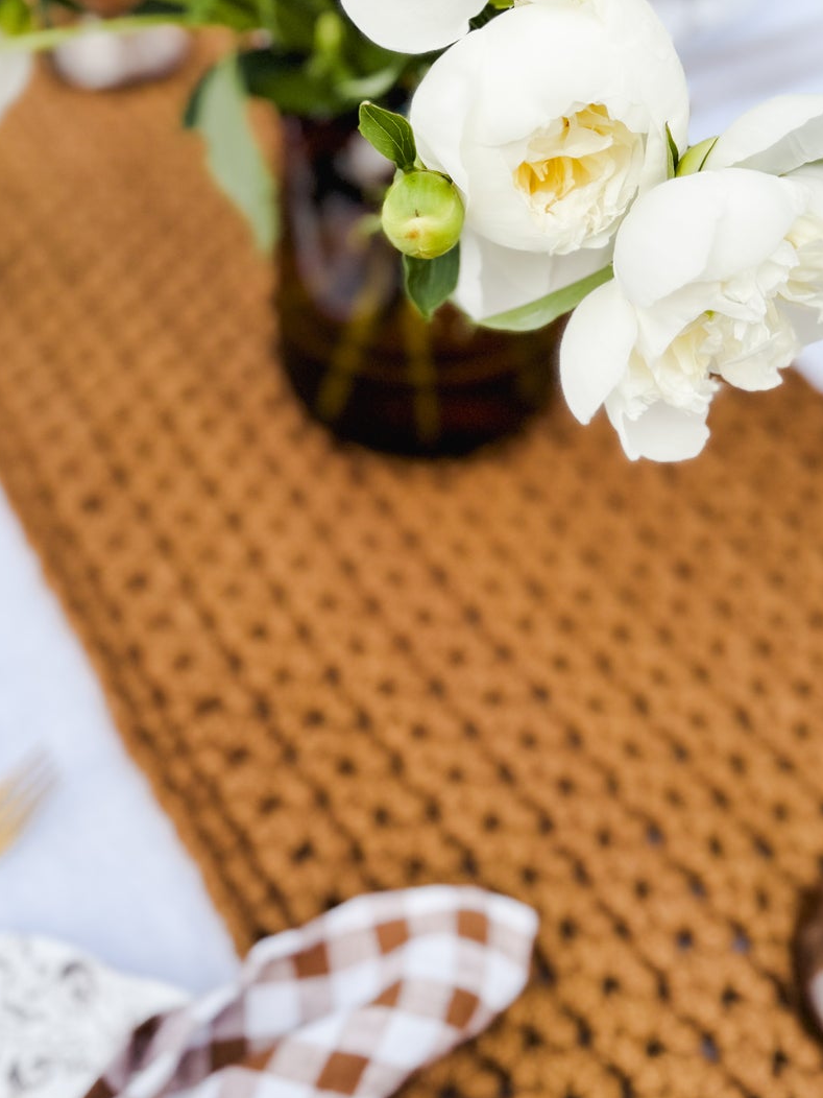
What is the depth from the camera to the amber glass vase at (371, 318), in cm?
61.7
